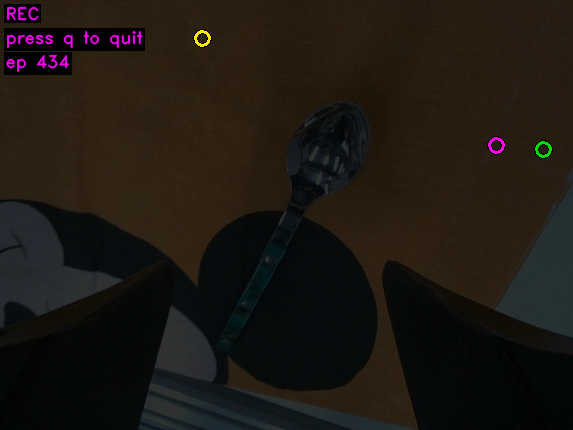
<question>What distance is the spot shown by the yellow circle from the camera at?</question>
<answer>Approximately 18.3cm.</answer>
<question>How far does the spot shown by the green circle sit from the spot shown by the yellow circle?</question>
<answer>My estimate is 18.9cm.</answer>
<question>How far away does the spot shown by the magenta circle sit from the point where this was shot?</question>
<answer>Estimated at 18.5cm.</answer>
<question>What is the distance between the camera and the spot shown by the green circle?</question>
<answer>18.3cm.</answer>
